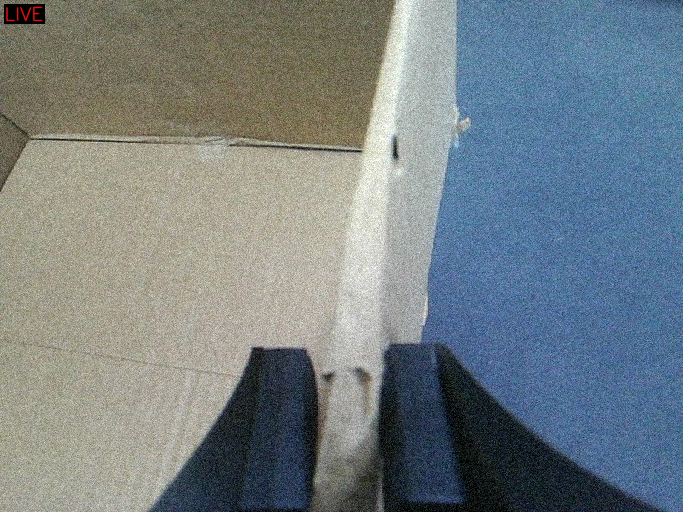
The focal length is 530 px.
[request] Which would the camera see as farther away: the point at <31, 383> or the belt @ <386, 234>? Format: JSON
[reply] {"answer": "point at <31, 383>"}
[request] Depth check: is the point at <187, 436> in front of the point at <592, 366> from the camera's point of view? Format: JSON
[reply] {"answer": true}
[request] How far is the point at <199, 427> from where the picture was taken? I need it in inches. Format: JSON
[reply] {"answer_in": 10.7}
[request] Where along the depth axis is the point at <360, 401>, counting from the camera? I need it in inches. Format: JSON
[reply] {"answer_in": 3.6}
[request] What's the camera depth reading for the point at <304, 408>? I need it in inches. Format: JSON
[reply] {"answer_in": 3.4}
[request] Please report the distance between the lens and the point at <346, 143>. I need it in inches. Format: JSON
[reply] {"answer_in": 13.4}
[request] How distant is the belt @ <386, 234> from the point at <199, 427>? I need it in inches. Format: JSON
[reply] {"answer_in": 8.3}
